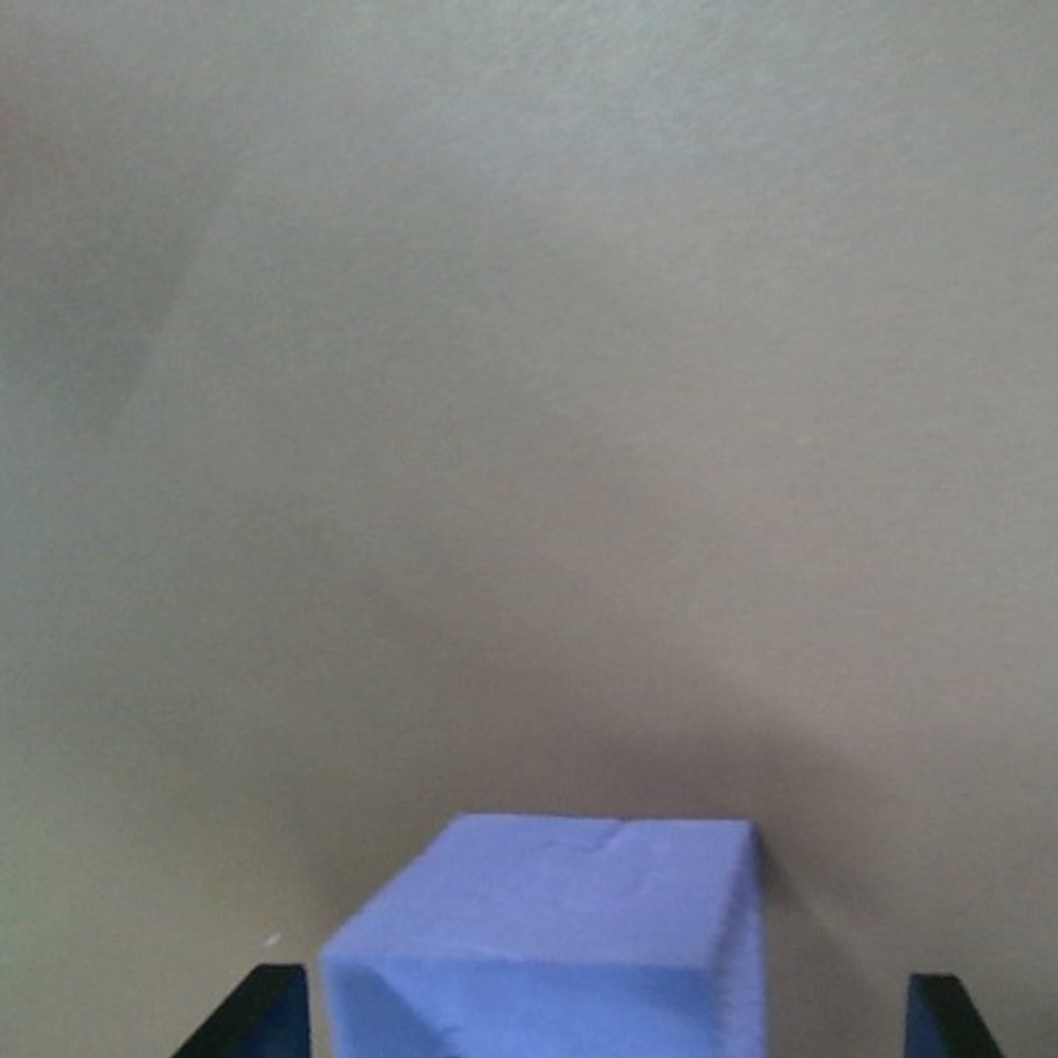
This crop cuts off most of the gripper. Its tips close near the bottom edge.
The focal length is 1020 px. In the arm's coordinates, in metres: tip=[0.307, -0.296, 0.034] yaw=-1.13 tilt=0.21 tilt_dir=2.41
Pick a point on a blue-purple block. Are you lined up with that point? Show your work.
Blue-purple block: pixel (546, 996)
Where the gripper would land: (609, 1023)
Error right in the image ≈ -0.004 m
Error up in the image ≈ 0.015 m
Image right, in the arm's axes = (cos(yaw), sin(yaw)) = (cos(-1.13), sin(-1.13)) = (0.427, -0.904)
Image up, in the arm's axes = (-sin(yaw), cos(yaw)) = (0.904, 0.427)
Move = error right × image right + error up × image up = -0.004 × (0.427, -0.904) + 0.015 × (0.904, 0.427) = (0.012, 0.010) m
New position = tip + move = (0.307, -0.296) + (0.012, 0.010) = (0.319, -0.286) m
Distance to move = √(0.012² + 0.010²) = 0.016 m
Lined up (within 0.02 m)? 0.016 < 0.02, so yes
